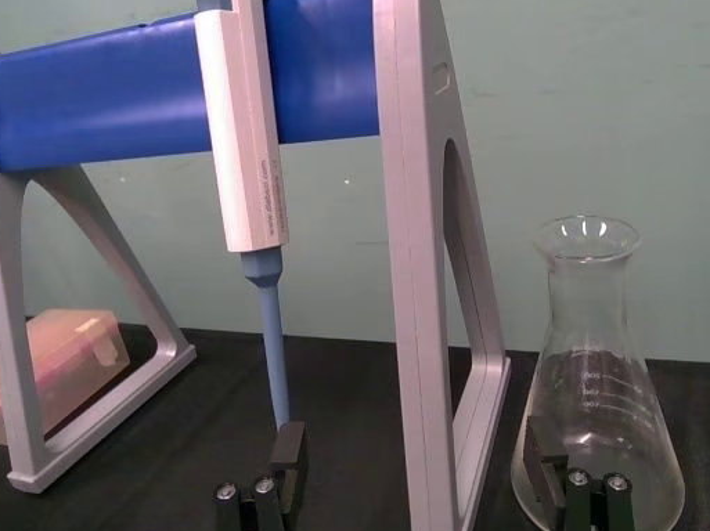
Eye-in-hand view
Is point (247, 295) or is point (49, 302) the farther one from the camera? Use a full sentence.
In terms of distance to the camera, between point (247, 295) and point (49, 302) the larger belongs to point (49, 302).
Is point (301, 271) or is point (72, 321) the farther one from the camera? Use a full sentence.
In terms of distance to the camera, between point (301, 271) and point (72, 321) the larger belongs to point (301, 271).
Is point (343, 416) or is point (681, 90) the farther one from the camera? Use a full sentence.
In terms of distance to the camera, between point (343, 416) and point (681, 90) the larger belongs to point (681, 90).
Give an estimate of the distance between point (247, 295) and point (72, 321). Use a full sentence.
Measured in 3D, the distance from point (247, 295) to point (72, 321) is 40.4 cm.
Range to point (397, 82)? Use a full sentence.
The distance from the camera to point (397, 82) is 21.7 cm.
